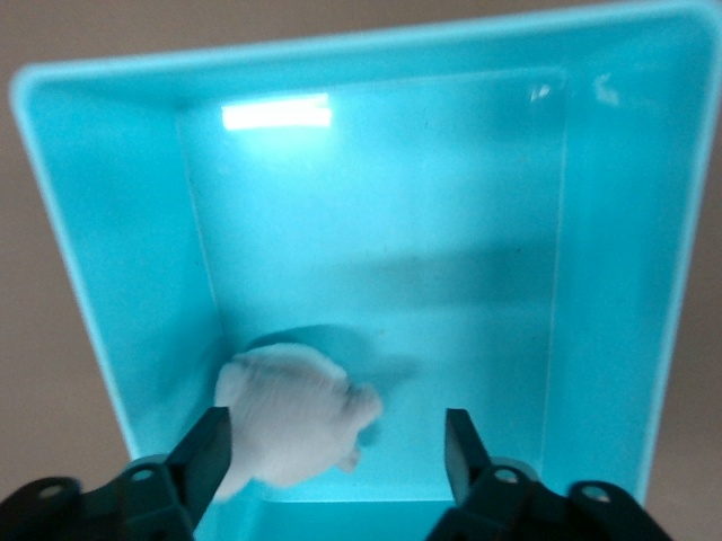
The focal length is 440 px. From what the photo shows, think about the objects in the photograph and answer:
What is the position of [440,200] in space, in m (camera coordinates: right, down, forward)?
(0.045, -0.044, 0.257)

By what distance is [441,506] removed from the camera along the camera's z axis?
0.333 meters

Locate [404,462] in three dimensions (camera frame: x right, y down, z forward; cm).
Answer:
(3.0, 14.1, 32.8)

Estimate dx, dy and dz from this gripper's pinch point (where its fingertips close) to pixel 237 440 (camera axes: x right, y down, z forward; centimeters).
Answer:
(-5.7, 2.5, 6.5)

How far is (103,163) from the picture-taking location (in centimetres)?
19.1

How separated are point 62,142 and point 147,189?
0.053 meters

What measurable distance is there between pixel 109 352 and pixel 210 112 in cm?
14.0

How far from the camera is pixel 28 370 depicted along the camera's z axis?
0.316 metres

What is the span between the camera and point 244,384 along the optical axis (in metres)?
0.236

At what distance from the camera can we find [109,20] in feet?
0.762

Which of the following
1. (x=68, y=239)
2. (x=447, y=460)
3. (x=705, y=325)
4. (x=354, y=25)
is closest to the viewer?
(x=447, y=460)

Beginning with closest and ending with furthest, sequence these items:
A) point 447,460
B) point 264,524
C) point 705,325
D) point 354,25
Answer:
point 447,460, point 354,25, point 705,325, point 264,524

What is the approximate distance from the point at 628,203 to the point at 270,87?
17.9 cm

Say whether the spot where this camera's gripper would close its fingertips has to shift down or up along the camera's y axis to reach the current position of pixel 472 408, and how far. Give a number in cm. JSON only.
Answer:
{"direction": "down", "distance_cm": 3.2}

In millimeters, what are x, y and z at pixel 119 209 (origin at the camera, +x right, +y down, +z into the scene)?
(-113, -31, 200)

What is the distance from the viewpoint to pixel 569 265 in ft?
0.838

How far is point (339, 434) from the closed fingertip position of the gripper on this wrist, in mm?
88

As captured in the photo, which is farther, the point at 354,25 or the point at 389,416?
the point at 389,416

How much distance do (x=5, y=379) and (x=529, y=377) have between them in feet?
1.239

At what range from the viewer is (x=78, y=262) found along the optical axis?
0.576 ft

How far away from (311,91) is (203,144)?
71mm

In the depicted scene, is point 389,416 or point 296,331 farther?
point 389,416

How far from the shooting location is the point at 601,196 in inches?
8.34

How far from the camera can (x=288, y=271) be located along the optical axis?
10.94 inches

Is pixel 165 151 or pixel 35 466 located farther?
pixel 35 466

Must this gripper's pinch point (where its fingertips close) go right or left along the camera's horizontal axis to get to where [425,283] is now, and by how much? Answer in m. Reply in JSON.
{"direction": "right", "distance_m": 0.049}

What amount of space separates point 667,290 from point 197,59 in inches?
7.64
